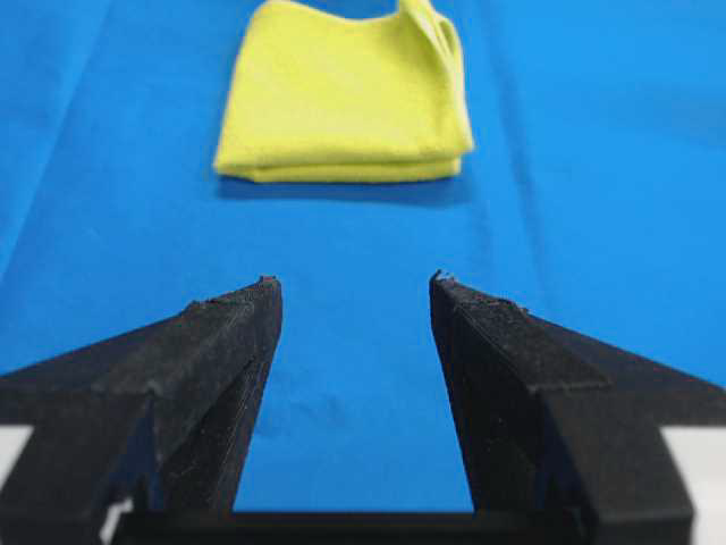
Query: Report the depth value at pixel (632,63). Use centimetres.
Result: Depth: 49.4cm.
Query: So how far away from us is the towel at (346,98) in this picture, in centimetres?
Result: Roughly 44.1cm.
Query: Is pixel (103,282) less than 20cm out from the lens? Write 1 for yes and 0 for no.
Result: 0
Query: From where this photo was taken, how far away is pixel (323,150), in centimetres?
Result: Close to 41.6cm.
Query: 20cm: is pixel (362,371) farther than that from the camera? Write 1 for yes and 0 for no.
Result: 1
